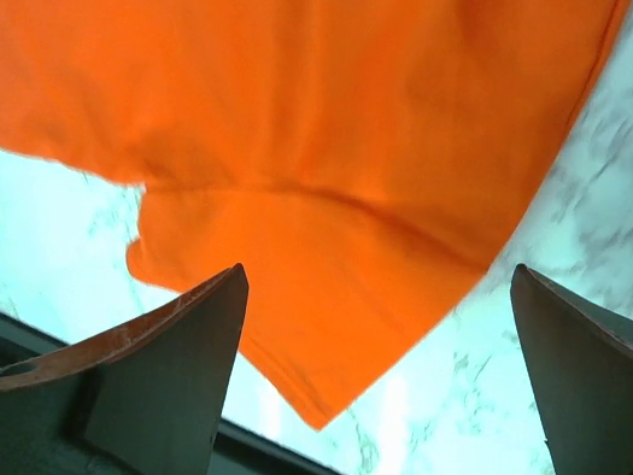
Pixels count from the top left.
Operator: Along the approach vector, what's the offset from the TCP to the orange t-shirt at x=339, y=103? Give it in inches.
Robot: about 3.3 inches
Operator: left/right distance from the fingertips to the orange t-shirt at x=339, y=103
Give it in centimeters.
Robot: 1.6 centimeters left
